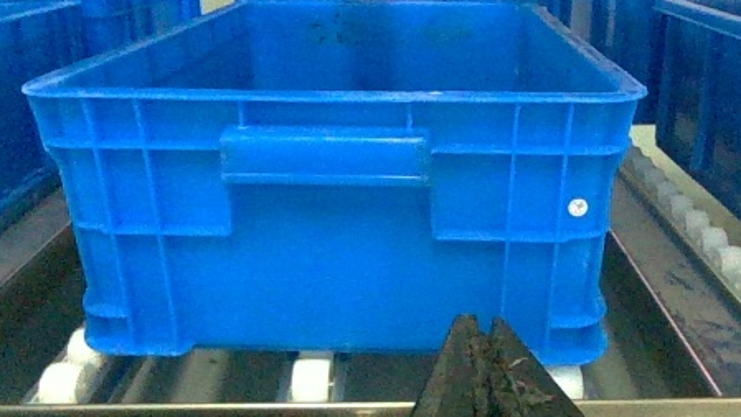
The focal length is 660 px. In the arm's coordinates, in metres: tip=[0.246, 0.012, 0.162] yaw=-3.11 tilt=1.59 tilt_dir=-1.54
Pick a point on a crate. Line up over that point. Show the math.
Crate: at (349, 163)
Going straight down, the gripper lands: below the picture
Offset right in the picture ≈ -0.041 m
Offset up in the picture ≈ 0.210 m
Picture right, in the arm's axes = (cos(yaw), sin(yaw)) = (cos(-3.11), sin(-3.11)) = (-1.000, -0.032)
Picture up, in the arm's axes = (-sin(yaw), cos(yaw)) = (0.032, -1.000)
Move = offset right · picture right + offset up · picture up = -0.041 · (-1.000, -0.032) + 0.210 · (0.032, -1.000) = (0.048, -0.209) m
New position = tip + move = (0.246, 0.012) + (0.048, -0.209) = (0.294, -0.197) m
Distance to move = √(0.048² + (-0.209)²) = 0.214 m
Lined up to begin with (within 0.02 m)? 0.214 ≥ 0.02, so no
